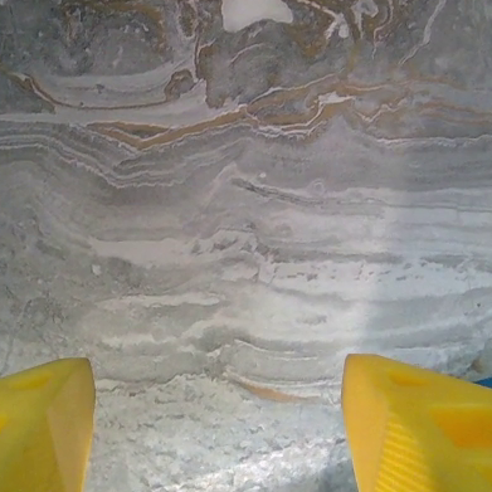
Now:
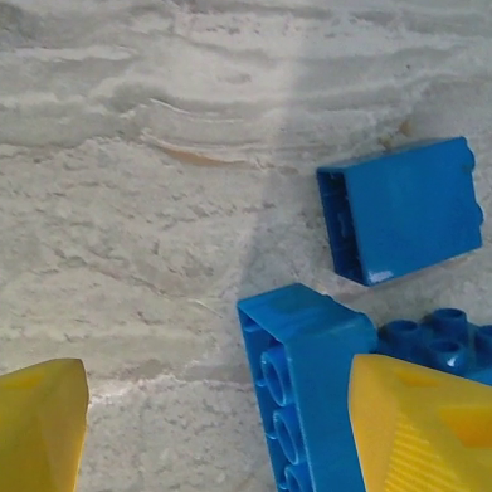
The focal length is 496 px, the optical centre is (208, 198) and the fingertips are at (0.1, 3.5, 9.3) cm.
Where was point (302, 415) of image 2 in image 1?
out of view
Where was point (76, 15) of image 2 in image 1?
[175, 267]
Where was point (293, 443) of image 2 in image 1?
out of view
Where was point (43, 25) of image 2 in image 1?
[147, 276]
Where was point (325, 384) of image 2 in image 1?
out of view
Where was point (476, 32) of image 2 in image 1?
out of view
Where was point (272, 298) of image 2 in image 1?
out of view
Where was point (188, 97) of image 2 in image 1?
[268, 337]
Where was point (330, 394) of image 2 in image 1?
out of view
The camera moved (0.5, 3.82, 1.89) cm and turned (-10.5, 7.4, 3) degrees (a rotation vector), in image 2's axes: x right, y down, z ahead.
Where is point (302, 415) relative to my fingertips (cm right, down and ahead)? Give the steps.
Same point in image 1: out of view, so can't triangulate
Depth by eye ≈ 10.6 cm
Right of the camera = (x - centre x) * depth / focal length = (302 - 208) * 10.6 / 496 = 2.0 cm
Down from the camera = (y - centre y) * depth / focal length = (415 - 198) * 10.6 / 496 = 4.6 cm
From the fingertips = (right, down, depth) - fingertips = (2.0, 4.6, 10.6) - (0.1, 3.5, 9.3) = (1.9, 1.1, 1.3) cm
Between the fingers? maybe
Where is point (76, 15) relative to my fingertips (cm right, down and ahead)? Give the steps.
Same point in image 1: (175, 267)
Lens distortion: small
Corrected for the turn = (175, 267) rotated by (10.5, -7.4, -3) degrees = (111, 179)
Shift in y = 179 - 15 = 164 px
Pixels from centre = 179 - 198 = -19 px
Depth = (focal length * move down - pixels from centre * move ahead) / shift = (496 * 3.82 - (-19) * 1.89) / 164 = (1894.72 - (-35.91)) / 164 = 1930.63 / 164 = 11.8 cm
Right of the camera = (x - centre x) * depth / focal length = (76 - 208) * 11.8 / 496 = -3.1 cm
Down from the camera = (y - centre y) * depth / focal length = (15 - 198) * 11.8 / 496 = -4.4 cm
From the fingertips = (right, down, depth) - fingertips = (-3.1, -4.4, 11.8) - (0.1, 3.5, 9.3) = (-3.2, -7.9, 2.5) cm
Between the fingers? no
